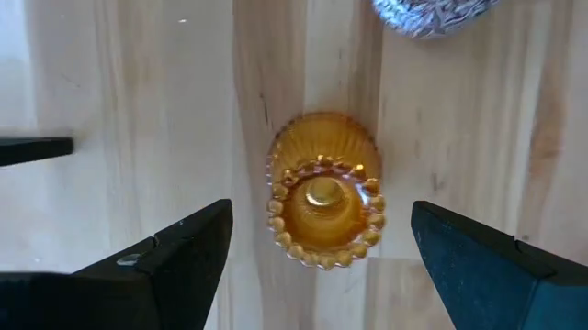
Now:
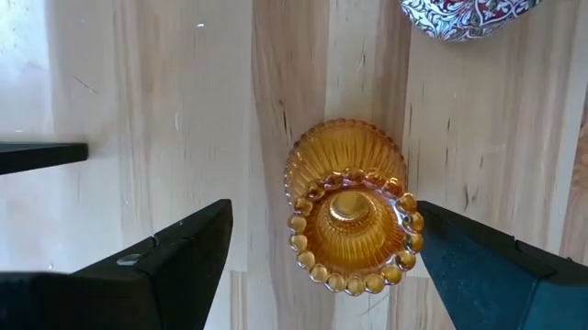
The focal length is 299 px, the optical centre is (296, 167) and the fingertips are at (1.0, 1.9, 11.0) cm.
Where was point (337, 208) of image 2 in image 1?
[313, 194]
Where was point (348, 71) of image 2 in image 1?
[325, 66]
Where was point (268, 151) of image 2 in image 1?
[250, 143]
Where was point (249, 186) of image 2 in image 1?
[232, 177]
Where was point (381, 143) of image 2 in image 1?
[356, 134]
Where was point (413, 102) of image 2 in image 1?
[387, 95]
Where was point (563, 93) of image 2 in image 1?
[520, 85]
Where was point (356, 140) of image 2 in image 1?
[333, 132]
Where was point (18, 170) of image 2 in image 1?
[4, 164]
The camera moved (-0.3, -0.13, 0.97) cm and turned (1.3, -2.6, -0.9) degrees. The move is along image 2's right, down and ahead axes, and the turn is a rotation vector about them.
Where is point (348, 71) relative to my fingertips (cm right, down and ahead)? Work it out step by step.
Same point in image 1: (325, 66)
Lens distortion: small
Without the rotation = (325, 66) rotated by (-1.3, 2.6, 0.9) degrees = (340, 74)
Shift in x = 340 - 348 = -8 px, too small to triangulate
Estimated depth: about 16.4 cm
Right of the camera = (x - centre x) * depth / focal length = (348 - 296) * 16.4 / 299 = 2.9 cm
Down from the camera = (y - centre y) * depth / focal length = (71 - 167) * 16.4 / 299 = -5.3 cm
Offset = (right, down, depth) - fingertips = (2.9, -5.3, 16.4) - (1.0, 1.9, 11.0) = (1.9, -7.2, 5.4) cm
Between the fingers? no
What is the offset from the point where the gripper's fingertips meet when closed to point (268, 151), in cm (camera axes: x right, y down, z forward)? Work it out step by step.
Same point in image 1: (250, 143)
Lens distortion: small
Without the rotation = (250, 143) rotated by (-1.3, 2.6, 0.9) degrees = (264, 149)
Shift in x = 264 - 268 = -4 px, too small to triangulate
Estimated depth: about 17.6 cm
Right of the camera = (x - centre x) * depth / focal length = (268 - 296) * 17.6 / 299 = -1.6 cm
Down from the camera = (y - centre y) * depth / focal length = (151 - 167) * 17.6 / 299 = -0.9 cm
Offset = (right, down, depth) - fingertips = (-1.6, -0.9, 17.6) - (1.0, 1.9, 11.0) = (-2.6, -2.8, 6.6) cm
Between the fingers? no
